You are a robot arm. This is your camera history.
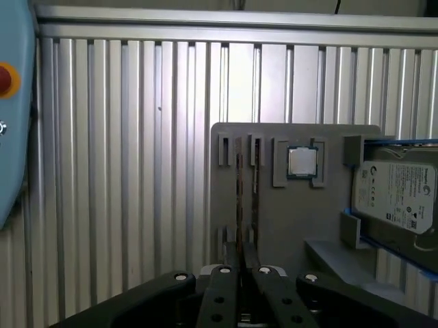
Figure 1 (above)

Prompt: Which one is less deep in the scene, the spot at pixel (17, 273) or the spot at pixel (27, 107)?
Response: The spot at pixel (27, 107).

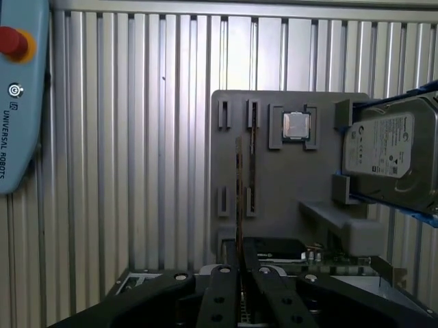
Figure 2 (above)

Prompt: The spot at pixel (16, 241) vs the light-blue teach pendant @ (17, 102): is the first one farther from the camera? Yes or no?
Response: Yes.

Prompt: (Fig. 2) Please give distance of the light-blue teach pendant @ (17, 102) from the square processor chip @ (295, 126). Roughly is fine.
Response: 0.33 m.

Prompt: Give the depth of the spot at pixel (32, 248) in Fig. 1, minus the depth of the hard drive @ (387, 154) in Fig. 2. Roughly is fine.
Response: 0.06 m.

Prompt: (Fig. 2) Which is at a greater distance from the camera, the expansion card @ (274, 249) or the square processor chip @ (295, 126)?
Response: The square processor chip.

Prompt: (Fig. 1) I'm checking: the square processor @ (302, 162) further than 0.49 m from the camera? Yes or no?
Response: No.

